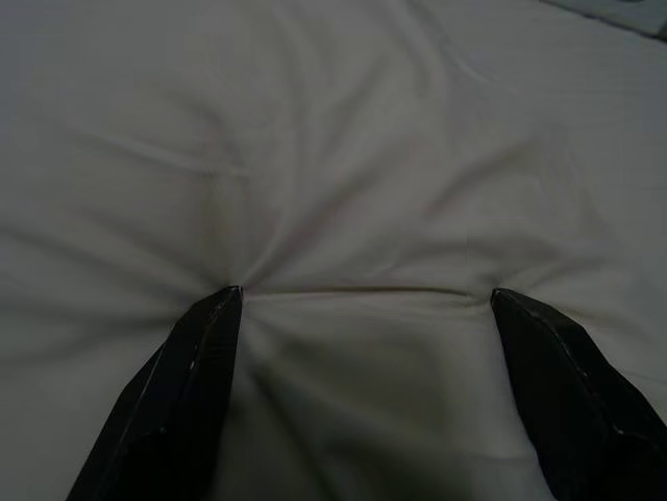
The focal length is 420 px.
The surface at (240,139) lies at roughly 4.3 inches from the camera.
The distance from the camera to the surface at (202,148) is 4.2 inches.
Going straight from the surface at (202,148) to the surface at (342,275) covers 1.9 inches.
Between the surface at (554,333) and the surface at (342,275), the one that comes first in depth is the surface at (554,333).
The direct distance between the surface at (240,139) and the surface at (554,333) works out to 3.3 inches.
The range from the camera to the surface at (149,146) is 4.1 inches.
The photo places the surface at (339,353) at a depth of 3.9 inches.
